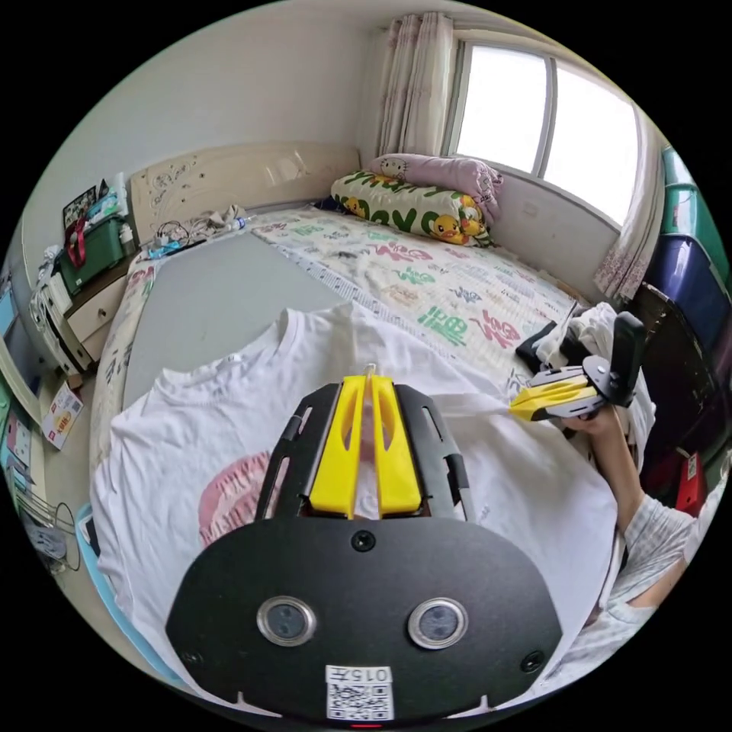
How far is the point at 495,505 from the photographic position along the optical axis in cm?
21.2

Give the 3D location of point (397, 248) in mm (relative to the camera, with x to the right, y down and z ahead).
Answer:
(130, -551, 846)

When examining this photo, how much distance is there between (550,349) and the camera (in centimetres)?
37.8

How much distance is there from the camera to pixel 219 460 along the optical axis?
0.22 metres

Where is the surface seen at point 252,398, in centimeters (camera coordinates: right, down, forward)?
(-16.9, 3.6, 28.3)

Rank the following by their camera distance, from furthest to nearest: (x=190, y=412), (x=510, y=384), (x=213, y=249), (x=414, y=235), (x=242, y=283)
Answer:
(x=414, y=235) > (x=213, y=249) > (x=242, y=283) > (x=510, y=384) > (x=190, y=412)

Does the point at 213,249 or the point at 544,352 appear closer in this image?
the point at 544,352

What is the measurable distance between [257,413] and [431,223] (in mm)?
1307

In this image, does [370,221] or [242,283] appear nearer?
[242,283]

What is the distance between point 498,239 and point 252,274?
1.85m

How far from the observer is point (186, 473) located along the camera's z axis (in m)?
0.20

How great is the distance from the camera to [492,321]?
0.53 m

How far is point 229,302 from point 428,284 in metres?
0.56

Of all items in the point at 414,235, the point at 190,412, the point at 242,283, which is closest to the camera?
the point at 190,412

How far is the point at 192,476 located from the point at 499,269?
1362 millimetres

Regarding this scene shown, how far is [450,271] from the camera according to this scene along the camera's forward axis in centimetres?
73.7

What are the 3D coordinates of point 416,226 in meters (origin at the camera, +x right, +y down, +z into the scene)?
(0.292, -0.885, 1.091)

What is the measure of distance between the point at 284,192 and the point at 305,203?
24.2 cm

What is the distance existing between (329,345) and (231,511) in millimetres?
289

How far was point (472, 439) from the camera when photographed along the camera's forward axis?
0.872ft

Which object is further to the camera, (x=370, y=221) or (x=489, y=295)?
(x=370, y=221)

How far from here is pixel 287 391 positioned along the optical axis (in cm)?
29.8

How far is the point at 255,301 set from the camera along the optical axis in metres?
0.46
